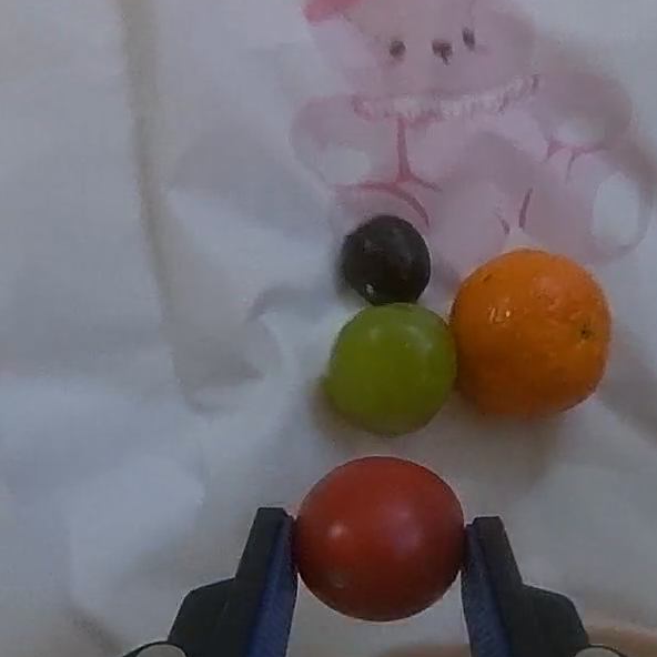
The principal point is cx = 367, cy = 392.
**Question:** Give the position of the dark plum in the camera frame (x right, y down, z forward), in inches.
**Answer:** (0.1, -1.1, 7.0)

